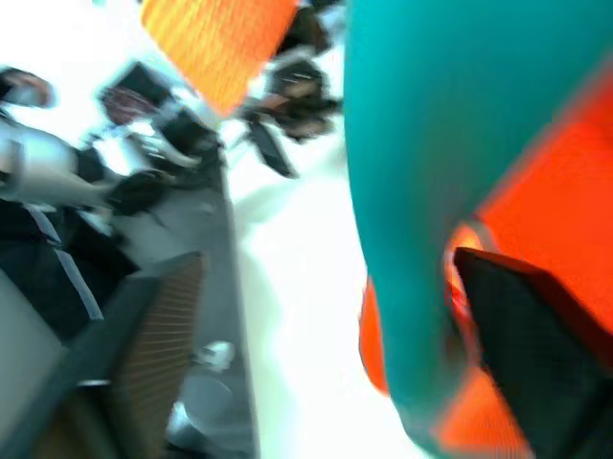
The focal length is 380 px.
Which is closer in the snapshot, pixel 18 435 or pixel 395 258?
pixel 18 435

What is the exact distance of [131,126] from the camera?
405 millimetres

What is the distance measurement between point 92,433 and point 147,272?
3.2 cm

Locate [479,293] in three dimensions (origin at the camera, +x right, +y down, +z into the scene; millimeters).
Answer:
(40, 14, 85)

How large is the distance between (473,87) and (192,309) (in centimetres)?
7.7

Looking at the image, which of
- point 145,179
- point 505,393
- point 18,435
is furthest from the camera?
point 145,179

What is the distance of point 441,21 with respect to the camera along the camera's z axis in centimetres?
6.7

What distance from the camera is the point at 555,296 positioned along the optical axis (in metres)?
0.067

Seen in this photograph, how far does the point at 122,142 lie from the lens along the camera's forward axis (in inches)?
15.34

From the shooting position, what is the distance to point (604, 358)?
0.057 meters

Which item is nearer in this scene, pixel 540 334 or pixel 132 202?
pixel 540 334

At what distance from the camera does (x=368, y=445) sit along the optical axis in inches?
8.87

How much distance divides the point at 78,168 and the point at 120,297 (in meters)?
0.351

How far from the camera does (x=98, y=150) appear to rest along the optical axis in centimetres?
38.2

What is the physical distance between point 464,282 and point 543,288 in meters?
0.022

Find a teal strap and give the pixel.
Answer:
[421, 172]

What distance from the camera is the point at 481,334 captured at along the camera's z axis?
85mm

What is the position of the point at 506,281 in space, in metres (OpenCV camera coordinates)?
(0.041, 0.011, 0.075)
